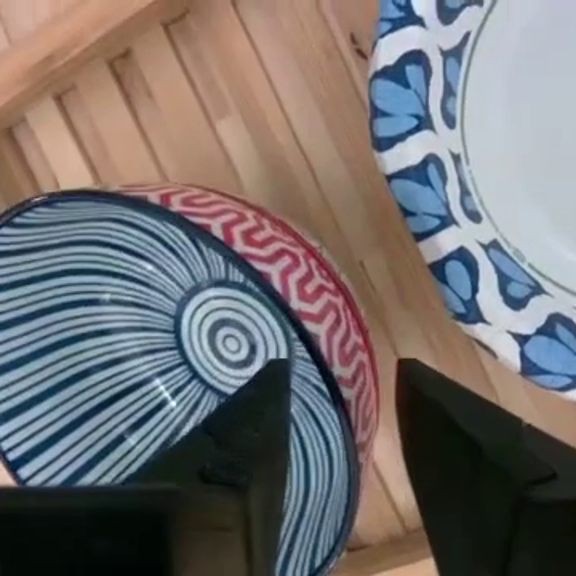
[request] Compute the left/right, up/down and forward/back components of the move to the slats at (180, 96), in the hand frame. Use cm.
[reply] 5.3 left / 5.8 up / 10.5 forward
